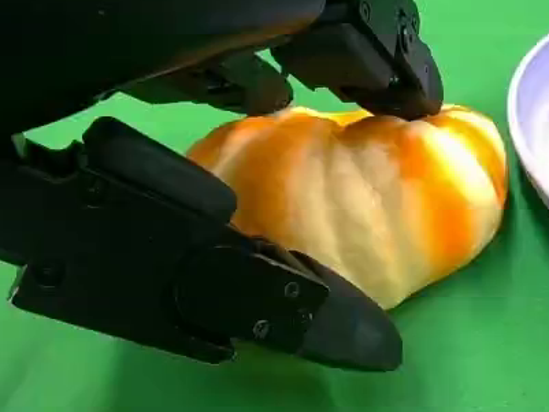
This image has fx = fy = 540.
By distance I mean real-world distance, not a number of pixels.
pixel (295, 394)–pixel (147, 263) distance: 2.7in
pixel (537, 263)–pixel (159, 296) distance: 4.5in
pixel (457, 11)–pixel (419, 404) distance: 9.7in
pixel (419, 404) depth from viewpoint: 5.2in
